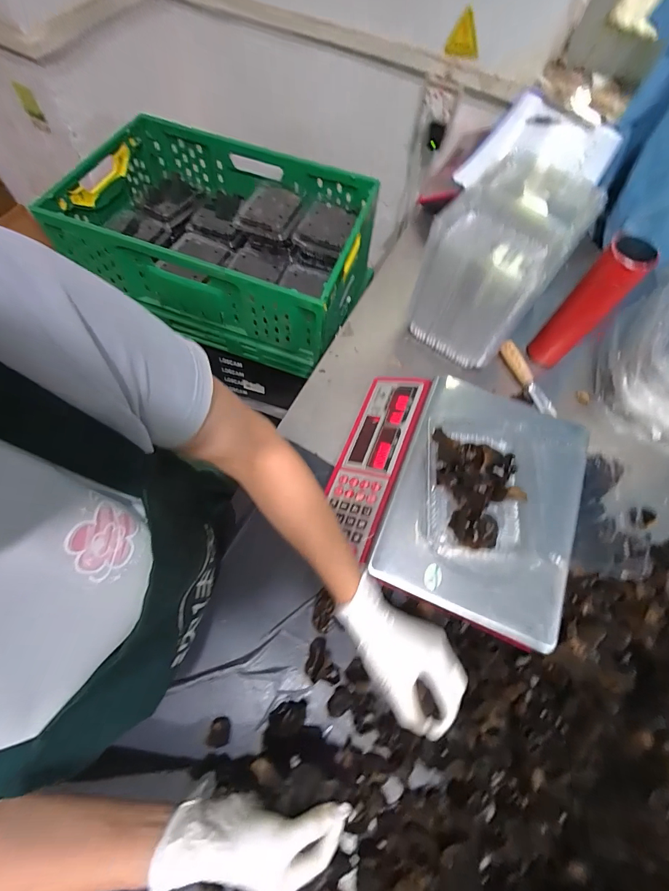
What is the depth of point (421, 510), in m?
0.465
